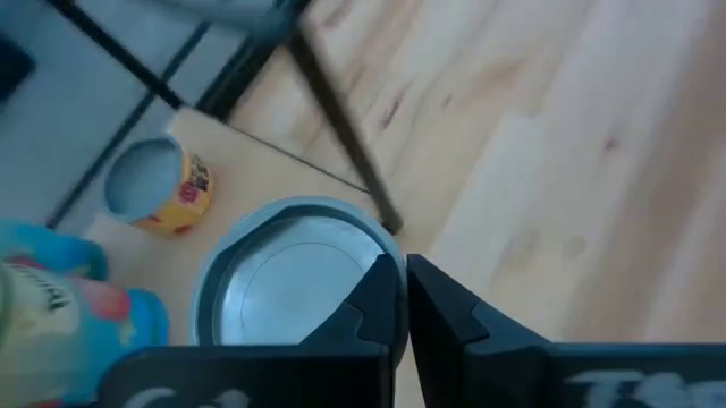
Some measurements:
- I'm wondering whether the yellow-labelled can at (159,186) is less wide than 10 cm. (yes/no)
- Yes
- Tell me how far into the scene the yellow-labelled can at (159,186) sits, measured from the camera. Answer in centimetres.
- Around 24.4 cm.
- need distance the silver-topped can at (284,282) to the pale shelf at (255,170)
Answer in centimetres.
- approx 16.7 cm
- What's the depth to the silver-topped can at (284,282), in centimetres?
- Approximately 11.5 cm.
